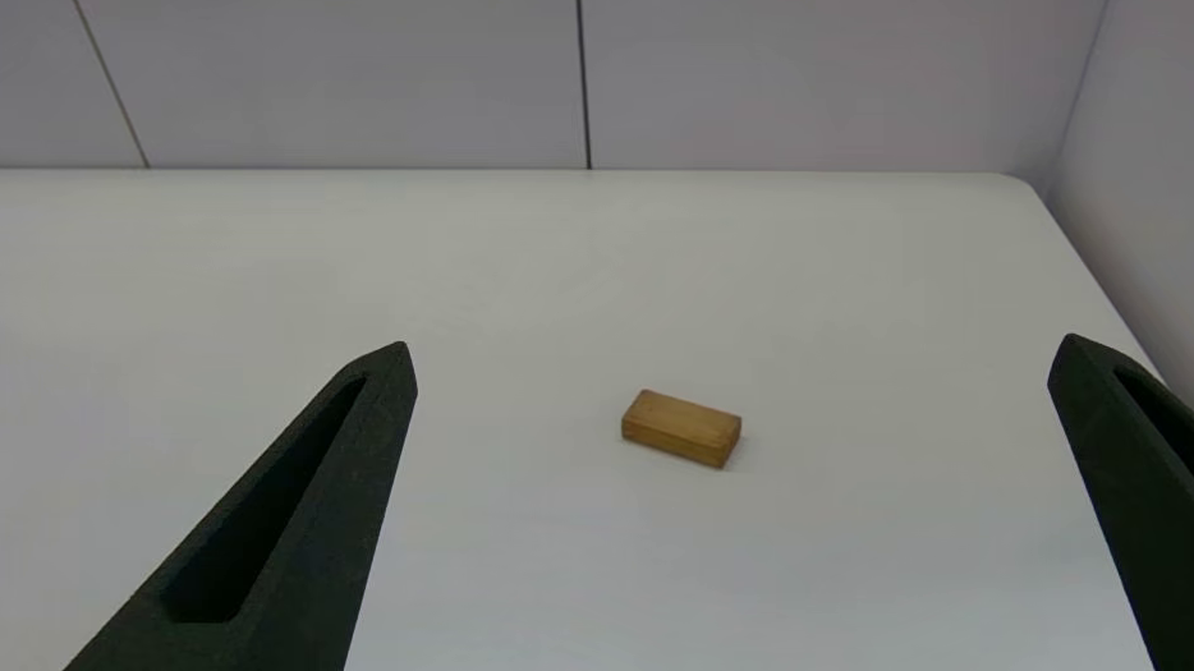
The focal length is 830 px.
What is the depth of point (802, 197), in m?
0.673
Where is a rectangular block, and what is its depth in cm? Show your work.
Location: (682, 427)
Endpoints: (625, 412), (736, 445)
Apparent size = √((736 − 625)² + (445 − 412)²) = 116 px
Real size ≈ 6.3 cm
Depth = focal length × real size / apparent size = 830 × 6.3 / 116 = 45.1 cm
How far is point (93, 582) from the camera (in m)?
0.382
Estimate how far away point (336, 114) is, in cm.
67.3
